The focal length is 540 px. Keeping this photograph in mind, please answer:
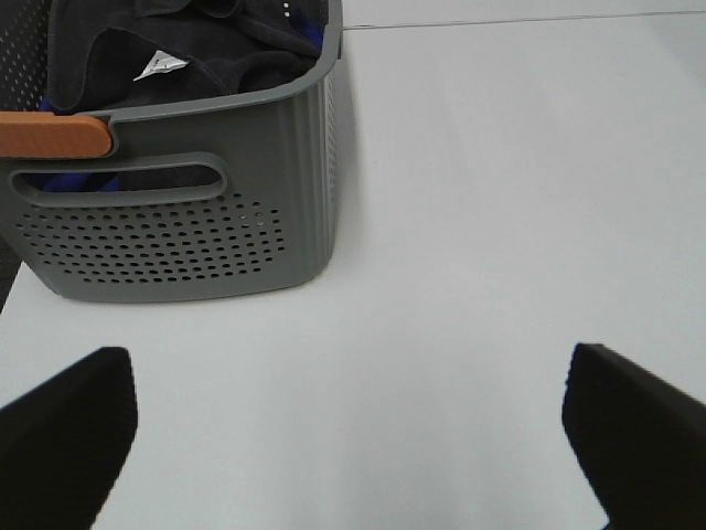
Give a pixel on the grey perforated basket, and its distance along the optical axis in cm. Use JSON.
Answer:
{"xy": [166, 242], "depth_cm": 36.5}

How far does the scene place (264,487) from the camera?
343 millimetres

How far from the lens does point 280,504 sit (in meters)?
0.336

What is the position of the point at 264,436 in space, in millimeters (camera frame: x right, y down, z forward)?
(-58, 130, 363)

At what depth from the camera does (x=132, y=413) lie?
119 mm

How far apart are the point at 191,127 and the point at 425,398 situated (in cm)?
23.4

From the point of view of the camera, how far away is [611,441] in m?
0.104

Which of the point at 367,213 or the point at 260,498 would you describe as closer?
the point at 260,498

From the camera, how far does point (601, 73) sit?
0.625 meters

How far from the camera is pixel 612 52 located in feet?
2.137

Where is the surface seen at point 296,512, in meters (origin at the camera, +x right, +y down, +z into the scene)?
(-0.033, 0.165, 0.333)

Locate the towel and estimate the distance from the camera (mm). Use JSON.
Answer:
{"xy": [211, 50], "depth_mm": 470}

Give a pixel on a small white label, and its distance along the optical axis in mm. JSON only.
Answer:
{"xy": [161, 65], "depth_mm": 413}

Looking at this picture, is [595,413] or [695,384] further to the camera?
[695,384]

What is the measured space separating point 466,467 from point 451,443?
0.017m

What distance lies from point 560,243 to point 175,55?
34.7 cm

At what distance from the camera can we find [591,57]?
64.5 centimetres

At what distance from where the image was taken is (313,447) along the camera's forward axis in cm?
35.8

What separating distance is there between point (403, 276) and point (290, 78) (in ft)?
0.679

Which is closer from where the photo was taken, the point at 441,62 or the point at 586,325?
the point at 586,325
